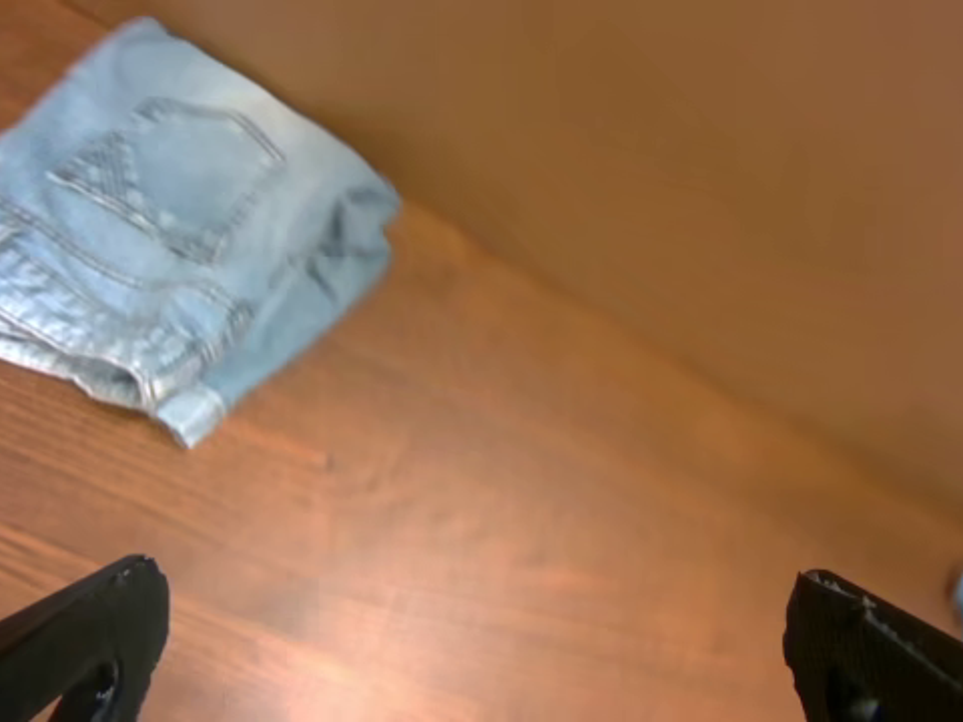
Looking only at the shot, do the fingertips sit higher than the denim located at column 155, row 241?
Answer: No.
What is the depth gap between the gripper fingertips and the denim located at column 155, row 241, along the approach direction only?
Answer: About 36.6 cm along the axis.
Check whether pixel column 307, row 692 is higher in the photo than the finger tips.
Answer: No.
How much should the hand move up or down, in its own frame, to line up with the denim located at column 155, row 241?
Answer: You'd move 4.9 cm down.
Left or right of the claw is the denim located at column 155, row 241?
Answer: From what I can see, left.
